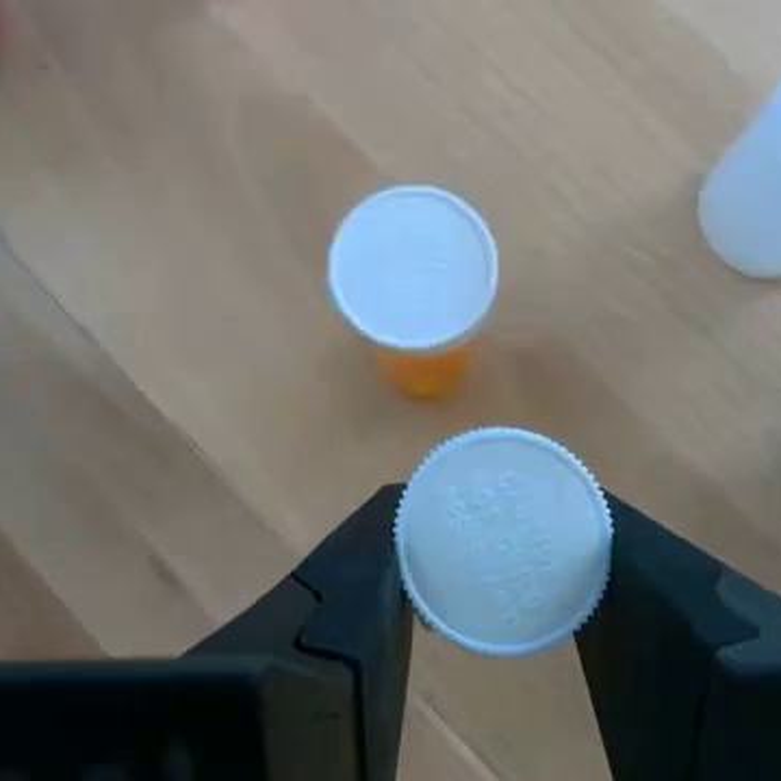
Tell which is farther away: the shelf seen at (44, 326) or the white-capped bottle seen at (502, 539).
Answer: shelf
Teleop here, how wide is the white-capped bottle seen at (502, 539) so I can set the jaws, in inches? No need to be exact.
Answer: 1
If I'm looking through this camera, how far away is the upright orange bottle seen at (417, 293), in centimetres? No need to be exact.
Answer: 11
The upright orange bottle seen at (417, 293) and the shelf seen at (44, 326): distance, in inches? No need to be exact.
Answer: 11
